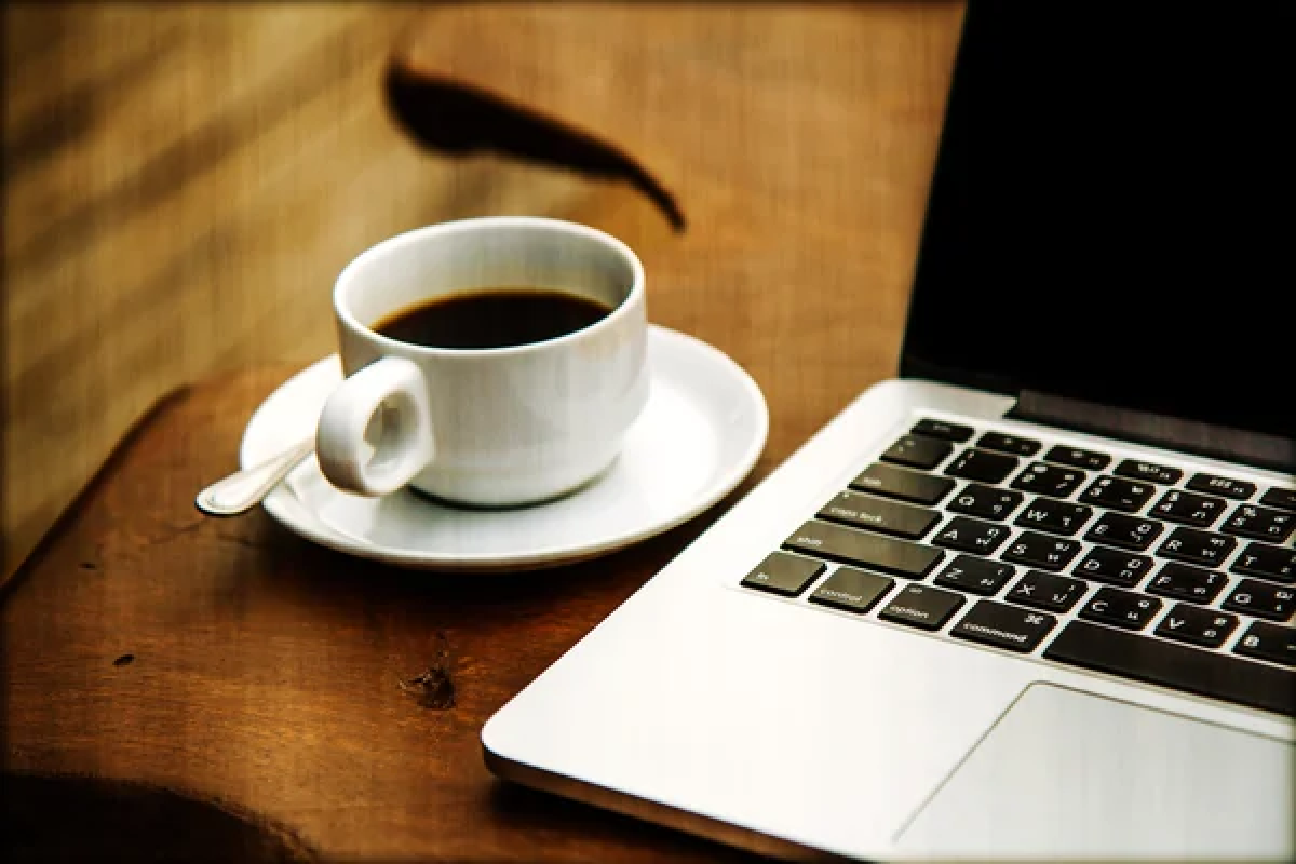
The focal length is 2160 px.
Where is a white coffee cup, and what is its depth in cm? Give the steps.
Position in the image: (484, 389)
Edges: (316, 437), (644, 303)
Apparent size = √((644 - 316)² + (437 - 303)²) = 354 px
True size ≈ 9.6 cm
Distance from the camera = focal length · true size / apparent size = 2160 · 9.6 / 354 = 58.6 cm
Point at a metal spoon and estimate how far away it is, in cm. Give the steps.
Position in the image: (251, 482)
Edges: (201, 510), (314, 446)
Apparent size = √((314 - 201)² + (510 - 446)²) = 130 px
True size ≈ 3.6 cm
Distance from the camera = focal length · true size / apparent size = 2160 · 3.6 / 130 = 59.8 cm
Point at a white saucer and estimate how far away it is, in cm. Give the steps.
Position in the image: (569, 530)
Edges: (266, 508), (763, 443)
Apparent size = √((763 - 266)² + (508 - 443)²) = 501 px
True size ≈ 14.1 cm
Distance from the camera = focal length · true size / apparent size = 2160 · 14.1 / 501 = 60.8 cm
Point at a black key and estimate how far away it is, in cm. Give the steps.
Position in the image: (865, 549)
Edges: (791, 536), (936, 562)
Apparent size = √((936 - 791)² + (562 - 536)²) = 147 px
True size ≈ 3.8 cm
Distance from the camera = focal length · true size / apparent size = 2160 · 3.8 / 147 = 55.8 cm
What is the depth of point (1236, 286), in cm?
59.9
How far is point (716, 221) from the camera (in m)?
0.801
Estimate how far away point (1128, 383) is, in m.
0.616
